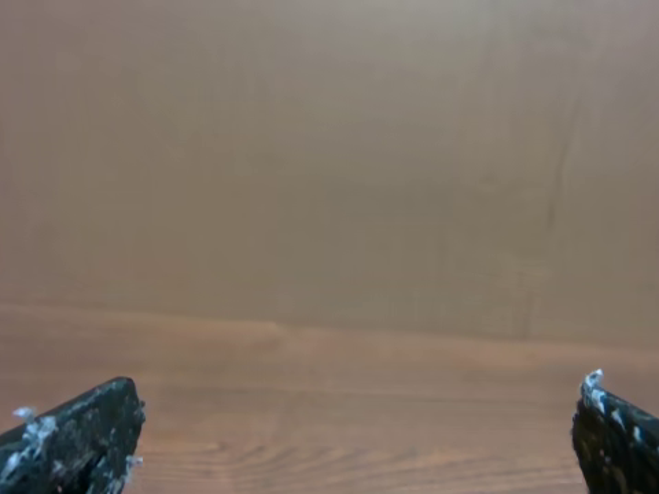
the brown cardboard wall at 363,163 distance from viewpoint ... 60.0 centimetres
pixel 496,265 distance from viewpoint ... 63.5 centimetres
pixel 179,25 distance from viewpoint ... 56.0 centimetres
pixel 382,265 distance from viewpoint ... 63.8 centimetres
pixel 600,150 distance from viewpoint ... 58.6 centimetres
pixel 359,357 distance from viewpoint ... 57.3 centimetres
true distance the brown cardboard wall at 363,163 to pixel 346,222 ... 8.4 centimetres
